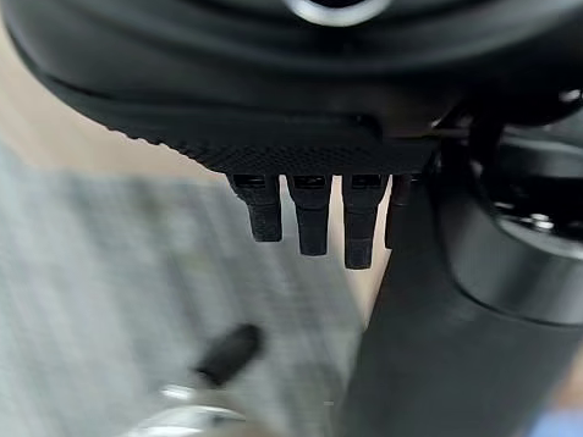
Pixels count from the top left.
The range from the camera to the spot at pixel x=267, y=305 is 60.9 centimeters.
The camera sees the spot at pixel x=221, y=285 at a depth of 60.1 centimeters.
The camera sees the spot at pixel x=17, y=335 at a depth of 53.6 centimeters.
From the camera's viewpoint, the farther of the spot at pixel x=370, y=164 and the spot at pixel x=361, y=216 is the spot at pixel x=361, y=216.
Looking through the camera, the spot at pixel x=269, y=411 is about 57.6 centimeters away.
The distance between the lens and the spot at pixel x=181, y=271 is 59.4 centimeters.
